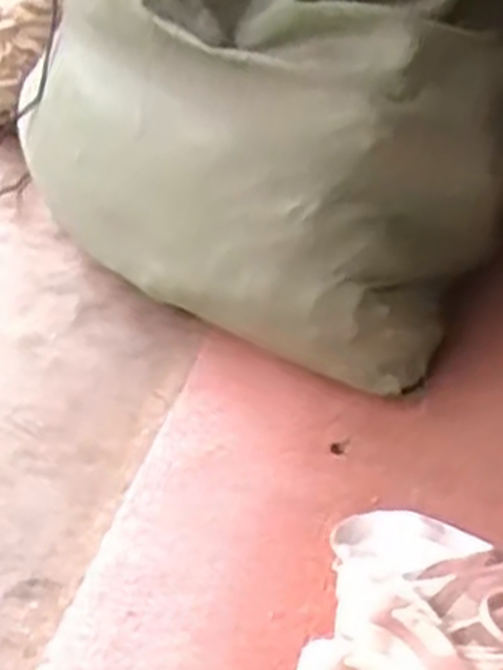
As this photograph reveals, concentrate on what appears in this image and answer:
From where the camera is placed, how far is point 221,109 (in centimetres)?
121.5

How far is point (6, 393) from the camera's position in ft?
4.555

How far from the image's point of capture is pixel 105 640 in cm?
104.4

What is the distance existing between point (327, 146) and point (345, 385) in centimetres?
29.6

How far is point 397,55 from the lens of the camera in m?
1.115

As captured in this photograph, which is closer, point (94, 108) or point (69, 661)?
point (69, 661)

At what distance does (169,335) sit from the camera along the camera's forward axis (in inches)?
56.56

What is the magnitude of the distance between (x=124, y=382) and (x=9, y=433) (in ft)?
0.538

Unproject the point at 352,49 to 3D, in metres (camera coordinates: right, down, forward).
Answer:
(0.114, -0.317, 1.140)

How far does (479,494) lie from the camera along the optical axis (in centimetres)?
116.6

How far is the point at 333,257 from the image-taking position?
1.151 meters

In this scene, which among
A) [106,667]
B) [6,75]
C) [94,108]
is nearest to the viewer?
[106,667]

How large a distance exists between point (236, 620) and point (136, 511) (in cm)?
19.7

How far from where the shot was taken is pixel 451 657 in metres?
0.820

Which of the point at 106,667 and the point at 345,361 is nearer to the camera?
the point at 106,667

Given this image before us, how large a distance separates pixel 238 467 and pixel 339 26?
0.520m

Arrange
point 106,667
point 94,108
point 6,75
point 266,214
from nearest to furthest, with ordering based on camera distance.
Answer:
point 106,667
point 266,214
point 94,108
point 6,75

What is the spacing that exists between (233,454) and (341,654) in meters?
0.421

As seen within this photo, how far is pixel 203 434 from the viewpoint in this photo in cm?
125.4

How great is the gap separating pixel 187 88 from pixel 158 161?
0.360 ft

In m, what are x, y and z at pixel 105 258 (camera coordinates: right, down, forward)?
(-0.202, -0.104, 1.417)

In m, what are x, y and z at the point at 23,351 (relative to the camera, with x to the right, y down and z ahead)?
(-0.324, 0.025, 1.448)

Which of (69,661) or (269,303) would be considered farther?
(269,303)
